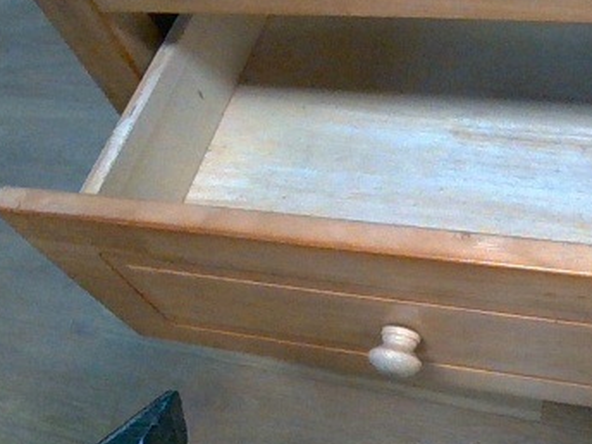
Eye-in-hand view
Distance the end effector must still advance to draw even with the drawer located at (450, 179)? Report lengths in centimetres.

29.2 cm ahead.

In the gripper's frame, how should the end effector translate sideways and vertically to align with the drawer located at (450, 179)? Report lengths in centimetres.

Go 2.1 cm right and 9.2 cm down.

